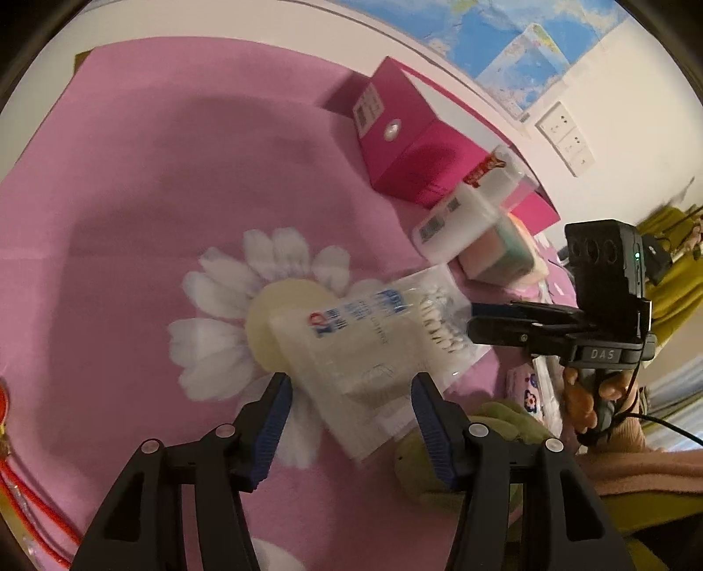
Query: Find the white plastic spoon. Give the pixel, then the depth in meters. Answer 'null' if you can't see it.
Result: null
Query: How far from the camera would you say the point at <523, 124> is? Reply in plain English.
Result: Its depth is about 0.365 metres.
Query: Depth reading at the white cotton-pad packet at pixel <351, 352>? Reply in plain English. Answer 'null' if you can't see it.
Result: It's 0.147 metres away.
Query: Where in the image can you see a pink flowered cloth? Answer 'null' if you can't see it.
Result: <131, 211>
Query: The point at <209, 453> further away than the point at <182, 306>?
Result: Nope.
